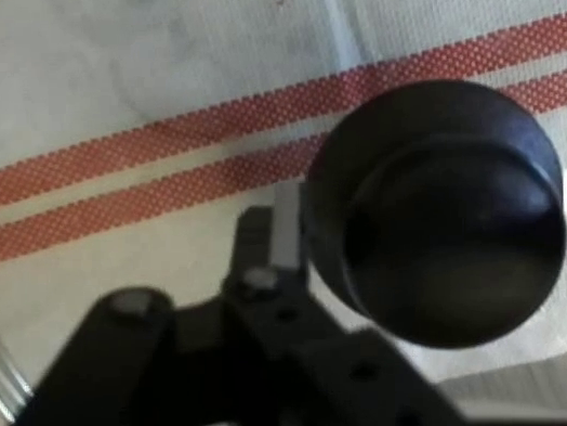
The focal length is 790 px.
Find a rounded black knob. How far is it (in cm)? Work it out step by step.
Pixel: (435, 230)
Edges: (434, 81), (434, 346)
Apparent span = 346 - 81 = 265 px
Physical span ~ 5.7 cm
Distance from the camera = focal length * physical span / apparent span = 790 * 5.7 / 265 = 17.0 cm
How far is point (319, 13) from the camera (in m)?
0.203
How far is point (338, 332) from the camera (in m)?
0.106
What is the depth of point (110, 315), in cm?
11.3
